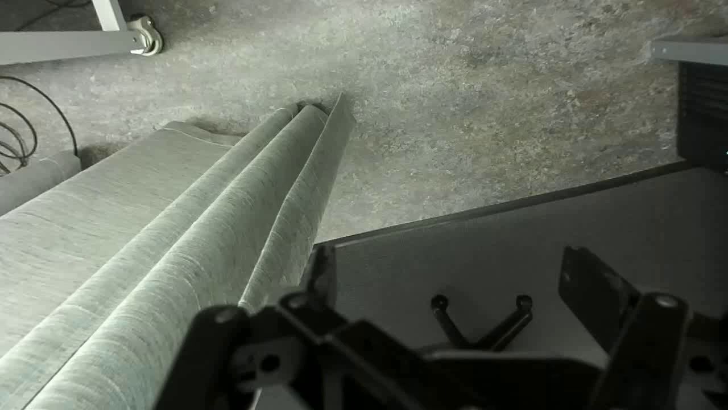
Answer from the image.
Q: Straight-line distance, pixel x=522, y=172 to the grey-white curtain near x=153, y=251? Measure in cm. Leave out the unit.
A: 126.1
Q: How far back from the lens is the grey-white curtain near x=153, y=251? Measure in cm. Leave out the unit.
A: 44.6
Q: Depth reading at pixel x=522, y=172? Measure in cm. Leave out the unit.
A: 143.5
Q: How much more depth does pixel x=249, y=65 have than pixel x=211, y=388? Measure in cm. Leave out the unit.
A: 122.8
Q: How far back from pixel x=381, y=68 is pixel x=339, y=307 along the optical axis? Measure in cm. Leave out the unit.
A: 36.2
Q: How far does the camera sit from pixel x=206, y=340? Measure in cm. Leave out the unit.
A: 9.8
